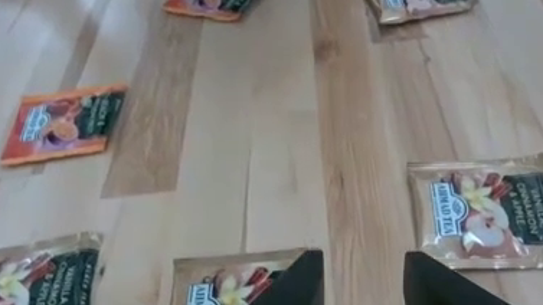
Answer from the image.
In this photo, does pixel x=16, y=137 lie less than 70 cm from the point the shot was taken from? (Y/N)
Y
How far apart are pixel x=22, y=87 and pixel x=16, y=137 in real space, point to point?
Approximately 6.2 cm.
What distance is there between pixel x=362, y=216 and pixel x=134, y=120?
~17.3 cm
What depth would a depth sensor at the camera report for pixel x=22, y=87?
37.8 cm from the camera.
